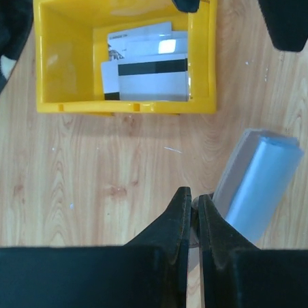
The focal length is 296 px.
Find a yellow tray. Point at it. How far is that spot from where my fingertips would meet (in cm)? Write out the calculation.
Where the fingertips would meet: pixel (197, 198), depth ≈ 14.9 cm
Yellow tray: pixel (50, 63), depth ≈ 30.7 cm
Forward = object depth - fingertip depth = 30.7 - 14.9 = 15.8 cm
Right of the fingertips ≈ -15.5 cm
Down from the fingertips ≈ -12.2 cm
Straight-line distance = √(forward² + right² + down²) = √(15.8² + (-15.5)² + (-12.2)²) = 25.3 cm
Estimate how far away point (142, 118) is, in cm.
34.8
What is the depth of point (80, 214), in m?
0.40
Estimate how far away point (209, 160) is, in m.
0.32
